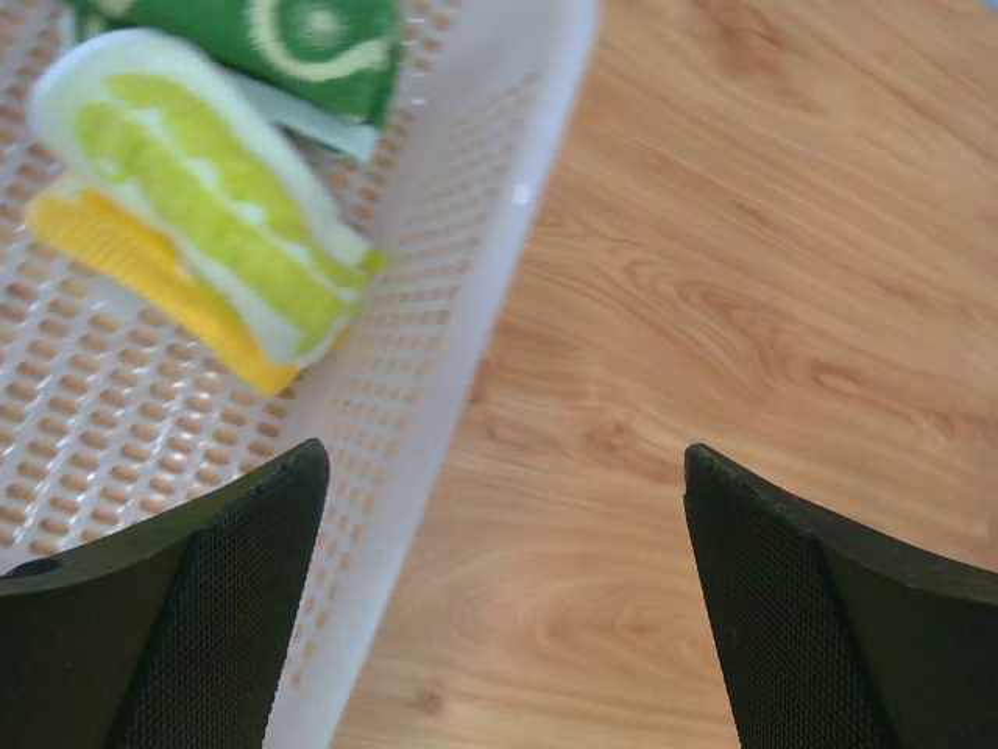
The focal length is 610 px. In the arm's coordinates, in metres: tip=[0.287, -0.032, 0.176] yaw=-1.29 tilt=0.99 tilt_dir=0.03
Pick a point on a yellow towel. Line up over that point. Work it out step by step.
Yellow towel: at (70, 217)
Where the gripper would land: (439, 452)
Gap right in the picture ~ -0.130 m
Gap up in the picture ~ 0.087 m
Picture right, in the arm's axes = (cos(yaw), sin(yaw)) = (cos(-1.29), sin(-1.29)) = (0.277, -0.961)
Picture up, in the arm's axes = (-sin(yaw), cos(yaw)) = (0.961, 0.277)
Move = gap right * picture right + gap up * picture up = -0.130 * (0.277, -0.961) + 0.087 * (0.961, 0.277) = (0.048, 0.149) m
Goal = tip + move = (0.287, -0.032) + (0.048, 0.149) = (0.335, 0.117) m
Distance to move = sqrt(0.048**2 + 0.149**2) = 0.157 m
Lined up to begin with (within 0.02 m)? 0.157 >= 0.02, so no
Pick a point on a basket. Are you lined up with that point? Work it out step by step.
Basket: at (127, 422)
Where the gripper would land: (439, 452)
Gap right in the picture ~ -0.114 m
Gap up in the picture ~ 0.009 m
Picture right, in the arm's axes = (cos(yaw), sin(yaw)) = (cos(-1.29), sin(-1.29)) = (0.277, -0.961)
Picture up, in the arm's axes = (-sin(yaw), cos(yaw)) = (0.961, 0.277)
Move = gap right * picture right + gap up * picture up = -0.114 * (0.277, -0.961) + 0.009 * (0.961, 0.277) = (-0.023, 0.112) m
Goal = tip + move = (0.287, -0.032) + (-0.023, 0.112) = (0.264, 0.080) m
Distance to move = sqrt((-0.023)**2 + 0.112**2) = 0.114 m
Lined up (within 0.02 m)? 0.114 >= 0.02, so no
